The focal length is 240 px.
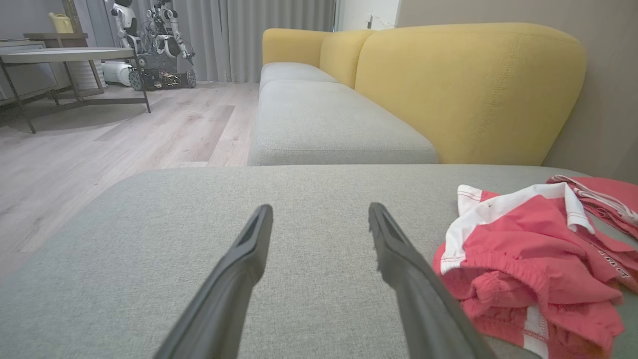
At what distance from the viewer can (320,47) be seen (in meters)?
2.584

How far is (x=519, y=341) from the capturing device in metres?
0.199

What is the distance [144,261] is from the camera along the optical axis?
0.819 ft

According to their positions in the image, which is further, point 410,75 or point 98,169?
point 98,169

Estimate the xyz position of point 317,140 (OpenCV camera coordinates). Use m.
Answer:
(-0.005, -0.139, 0.671)

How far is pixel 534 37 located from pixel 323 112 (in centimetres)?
58.7

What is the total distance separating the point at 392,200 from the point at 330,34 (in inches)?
98.86

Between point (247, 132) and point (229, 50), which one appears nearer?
point (247, 132)

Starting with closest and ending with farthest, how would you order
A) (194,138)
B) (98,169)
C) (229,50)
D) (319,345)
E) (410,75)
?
(319,345) → (410,75) → (98,169) → (194,138) → (229,50)

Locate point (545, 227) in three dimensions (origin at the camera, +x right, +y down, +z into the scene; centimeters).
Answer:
(24.9, 4.0, 25.9)

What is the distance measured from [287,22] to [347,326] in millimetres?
3880

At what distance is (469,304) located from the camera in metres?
0.203

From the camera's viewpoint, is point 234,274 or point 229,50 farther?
point 229,50

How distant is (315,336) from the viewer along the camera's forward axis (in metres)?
0.197

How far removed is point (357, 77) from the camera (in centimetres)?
155.1

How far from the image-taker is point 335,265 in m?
0.256

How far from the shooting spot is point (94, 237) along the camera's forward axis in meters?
0.283

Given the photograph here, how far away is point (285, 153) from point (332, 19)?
11.418ft

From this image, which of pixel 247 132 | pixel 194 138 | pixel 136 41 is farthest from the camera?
pixel 136 41

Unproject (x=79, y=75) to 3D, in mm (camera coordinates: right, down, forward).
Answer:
(-2332, -1116, 2218)

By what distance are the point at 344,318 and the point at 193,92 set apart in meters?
3.083

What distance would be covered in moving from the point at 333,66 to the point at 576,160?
5.938ft

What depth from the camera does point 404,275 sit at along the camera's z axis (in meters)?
0.073
